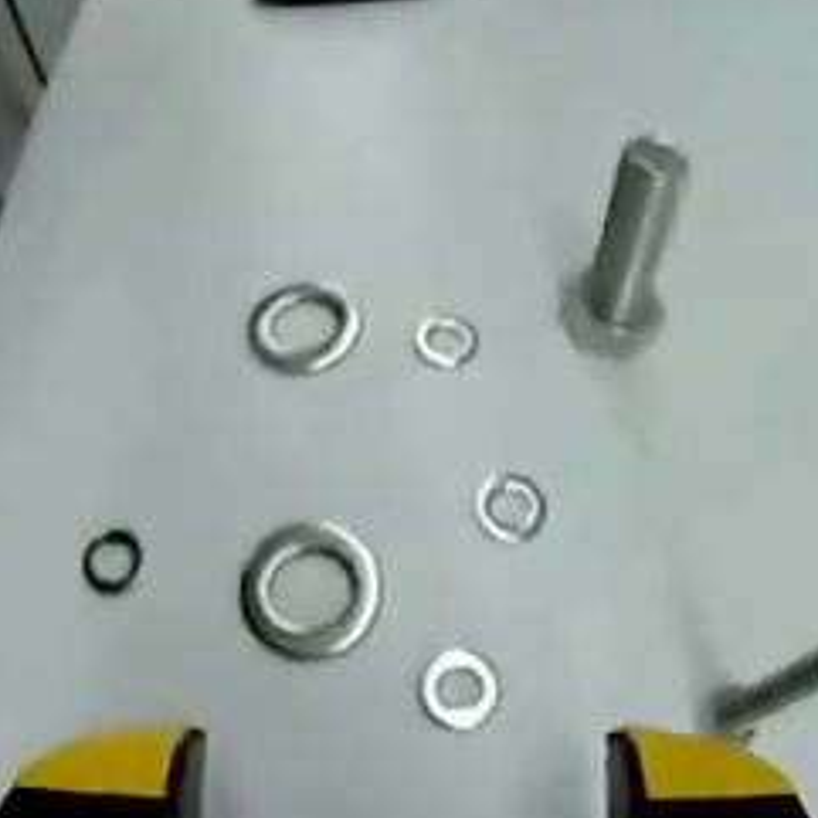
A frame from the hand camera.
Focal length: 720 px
In this image, the depth of the large bolt near (x=612, y=307) is roughly 202 mm.
To fit around the washer near (x=296, y=541), the fingers should spread 34 mm.
